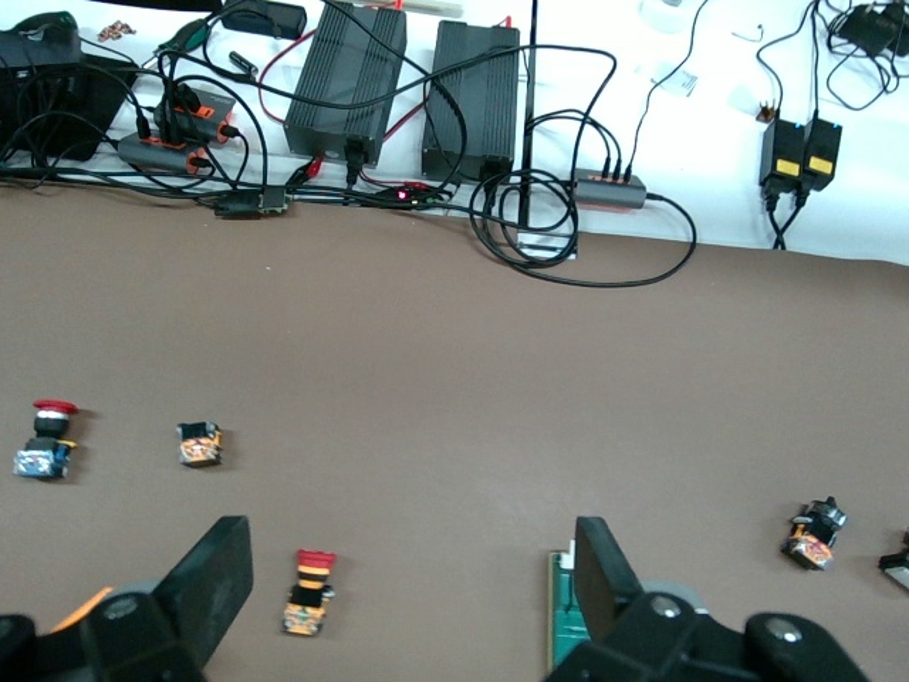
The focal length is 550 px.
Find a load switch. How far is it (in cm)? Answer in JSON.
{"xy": [564, 613], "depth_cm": 52.3}
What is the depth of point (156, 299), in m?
0.656
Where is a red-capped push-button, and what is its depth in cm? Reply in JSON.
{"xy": [310, 591], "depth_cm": 52.1}
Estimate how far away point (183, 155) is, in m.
0.708
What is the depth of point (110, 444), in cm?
58.8
